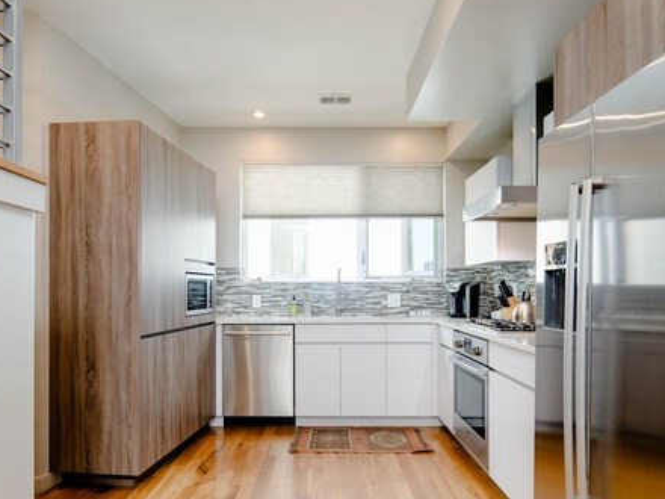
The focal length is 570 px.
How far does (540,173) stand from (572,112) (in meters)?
0.27

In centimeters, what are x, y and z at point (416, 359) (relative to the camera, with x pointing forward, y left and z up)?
(465, -69, -91)

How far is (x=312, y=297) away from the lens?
17.8 ft

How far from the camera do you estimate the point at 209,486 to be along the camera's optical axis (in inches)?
130

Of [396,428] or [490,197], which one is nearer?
[490,197]

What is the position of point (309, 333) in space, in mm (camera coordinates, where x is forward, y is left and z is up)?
(4701, 193, -699)

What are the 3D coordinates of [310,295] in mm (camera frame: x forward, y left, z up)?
(5426, 208, -443)

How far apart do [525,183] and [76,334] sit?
282 centimetres

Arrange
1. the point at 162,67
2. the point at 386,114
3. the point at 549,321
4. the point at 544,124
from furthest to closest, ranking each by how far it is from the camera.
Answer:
the point at 386,114 > the point at 162,67 > the point at 544,124 > the point at 549,321

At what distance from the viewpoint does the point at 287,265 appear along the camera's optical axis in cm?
552

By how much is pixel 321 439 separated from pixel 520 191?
2.37m

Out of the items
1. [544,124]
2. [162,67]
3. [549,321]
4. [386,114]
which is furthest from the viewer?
[386,114]

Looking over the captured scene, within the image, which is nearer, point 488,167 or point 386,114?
point 488,167

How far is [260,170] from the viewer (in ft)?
18.1

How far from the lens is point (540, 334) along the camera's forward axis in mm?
2153

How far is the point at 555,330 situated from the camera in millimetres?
2020

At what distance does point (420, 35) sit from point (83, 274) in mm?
2463

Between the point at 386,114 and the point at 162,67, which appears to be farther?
the point at 386,114

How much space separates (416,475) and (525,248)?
5.66 ft

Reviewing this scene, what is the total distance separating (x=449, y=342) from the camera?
13.7 feet

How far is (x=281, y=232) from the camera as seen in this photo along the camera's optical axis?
5538 mm

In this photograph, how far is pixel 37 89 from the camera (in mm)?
3227

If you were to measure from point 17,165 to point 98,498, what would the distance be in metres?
2.36
